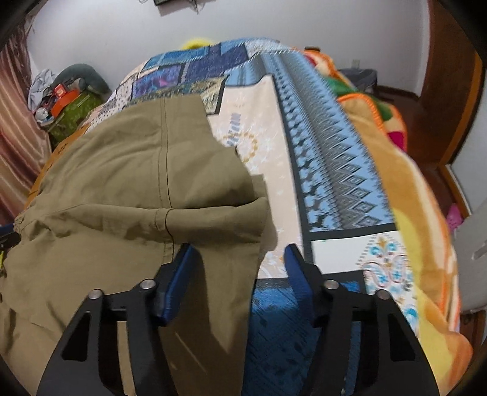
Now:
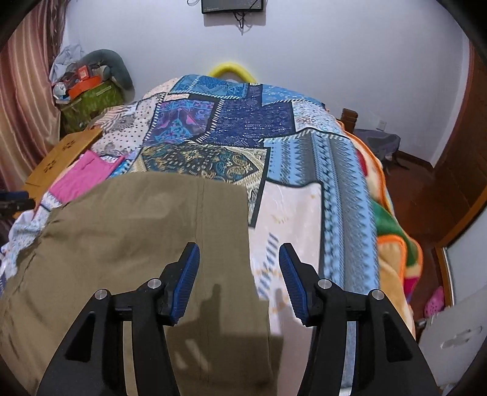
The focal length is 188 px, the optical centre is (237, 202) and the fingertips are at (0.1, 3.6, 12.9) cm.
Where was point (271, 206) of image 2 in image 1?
[231, 99]
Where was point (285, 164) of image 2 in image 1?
[241, 76]
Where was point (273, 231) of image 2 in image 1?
[235, 111]
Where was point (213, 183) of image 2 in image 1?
[173, 98]
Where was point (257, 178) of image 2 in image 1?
[217, 87]
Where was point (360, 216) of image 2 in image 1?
[314, 87]
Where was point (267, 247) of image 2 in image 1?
[230, 121]
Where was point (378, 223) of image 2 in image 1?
[334, 89]
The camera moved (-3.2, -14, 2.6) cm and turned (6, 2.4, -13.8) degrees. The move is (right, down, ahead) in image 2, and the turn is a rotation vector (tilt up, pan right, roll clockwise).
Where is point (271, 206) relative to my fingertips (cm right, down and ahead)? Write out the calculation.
In image 1: (231, 99)
Lens distortion: too large to triangulate
Depth by eye ≈ 26.0 cm
Right of the camera = (x − centre x) × depth / focal length = (271 − 237) × 26.0 / 188 = 4.7 cm
Down from the camera = (y − centre y) × depth / focal length = (206 − 202) × 26.0 / 188 = 0.6 cm
Offset = (right, down, depth) − fingertips = (4.7, 0.6, 26.0) − (0.1, 3.6, 12.9) = (4.6, -3.0, 13.1) cm
Would the fingertips close on that exact spot? no
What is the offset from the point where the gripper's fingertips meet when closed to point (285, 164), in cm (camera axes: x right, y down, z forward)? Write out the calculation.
In image 1: (241, 76)
Lens distortion: too large to triangulate
Depth by eye ≈ 31.0 cm
Right of the camera ≈ 8.1 cm
Down from the camera ≈ -6.5 cm
Offset = (right, down, depth) − fingertips = (8.1, -6.5, 31.0) − (0.1, 3.6, 12.9) = (8.0, -10.1, 18.1) cm
Would the fingertips close on that exact spot? no
